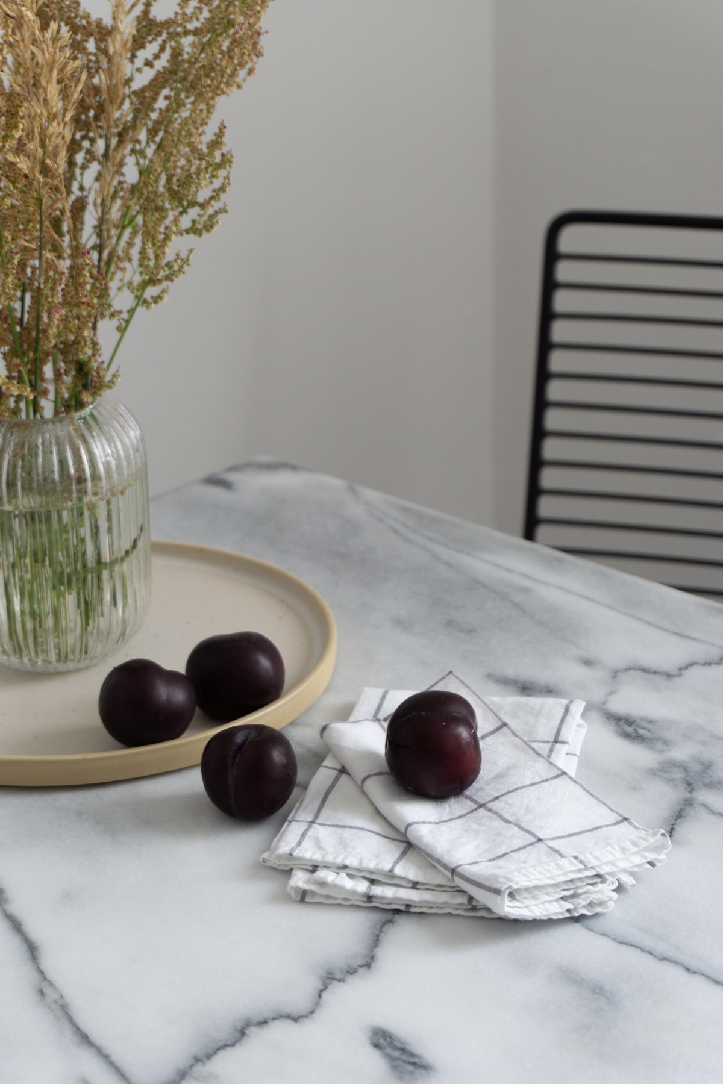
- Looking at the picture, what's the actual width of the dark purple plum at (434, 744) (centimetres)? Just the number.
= 4.9
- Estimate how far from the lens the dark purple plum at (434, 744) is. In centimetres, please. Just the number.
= 83.4
